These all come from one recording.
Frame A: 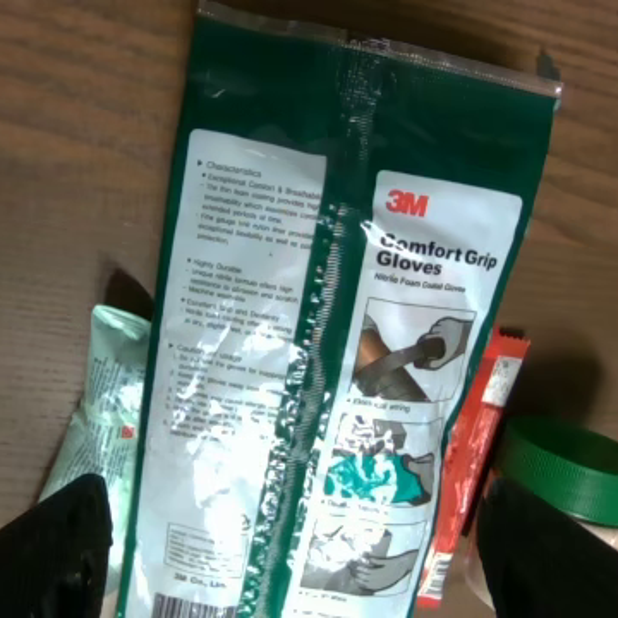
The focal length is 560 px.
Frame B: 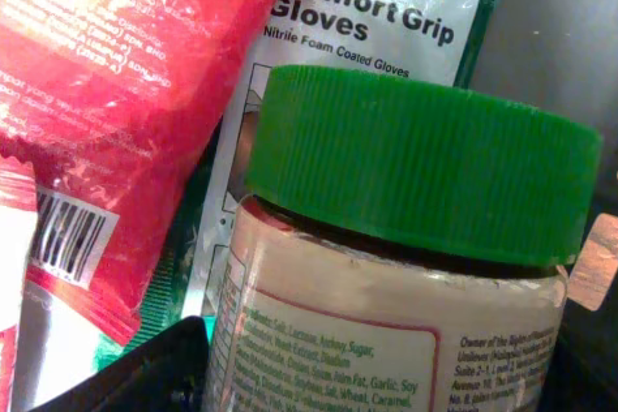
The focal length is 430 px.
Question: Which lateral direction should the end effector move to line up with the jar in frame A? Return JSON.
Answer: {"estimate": "right"}

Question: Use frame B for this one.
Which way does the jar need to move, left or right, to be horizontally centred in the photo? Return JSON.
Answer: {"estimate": "left"}

